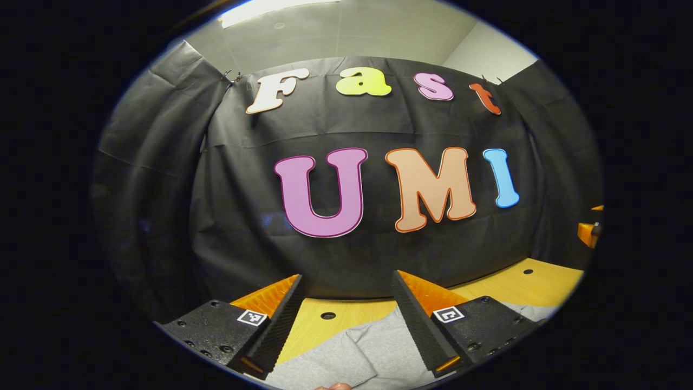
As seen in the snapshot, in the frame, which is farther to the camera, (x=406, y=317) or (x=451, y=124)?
(x=451, y=124)

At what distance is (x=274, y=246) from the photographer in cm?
56.1

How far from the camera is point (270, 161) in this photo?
58.5cm

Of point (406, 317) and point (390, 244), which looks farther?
point (390, 244)

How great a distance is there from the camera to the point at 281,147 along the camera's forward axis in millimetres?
587

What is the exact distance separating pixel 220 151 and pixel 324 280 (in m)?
0.714

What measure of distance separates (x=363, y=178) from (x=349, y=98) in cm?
39.1

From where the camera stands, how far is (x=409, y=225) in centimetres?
53.6

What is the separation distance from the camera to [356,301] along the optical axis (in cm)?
55.7

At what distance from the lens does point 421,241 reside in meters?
0.532

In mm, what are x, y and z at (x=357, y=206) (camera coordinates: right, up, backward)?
(36, -34, -555)

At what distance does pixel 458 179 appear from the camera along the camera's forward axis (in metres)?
0.523

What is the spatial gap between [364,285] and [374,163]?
1.619 ft

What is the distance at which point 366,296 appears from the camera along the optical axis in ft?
1.818

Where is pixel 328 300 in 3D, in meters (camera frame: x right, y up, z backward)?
(-0.068, -0.469, -0.576)

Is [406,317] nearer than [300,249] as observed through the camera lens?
Yes

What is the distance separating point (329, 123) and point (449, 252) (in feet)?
2.240
